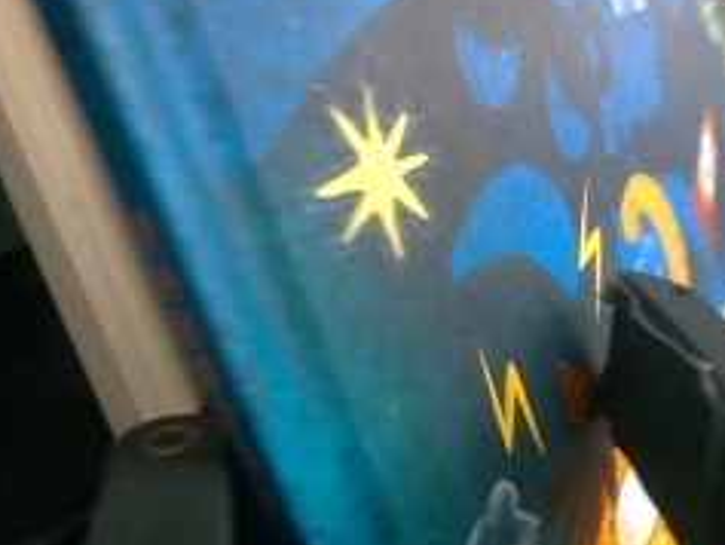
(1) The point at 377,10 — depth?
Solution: ~0.076 meters
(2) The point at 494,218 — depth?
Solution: ~0.101 meters
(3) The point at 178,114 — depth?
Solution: ~0.068 meters
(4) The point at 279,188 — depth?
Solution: ~0.074 meters
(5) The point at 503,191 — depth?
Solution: ~0.104 meters
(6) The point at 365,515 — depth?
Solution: ~0.076 meters
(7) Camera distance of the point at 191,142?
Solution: ~0.069 meters
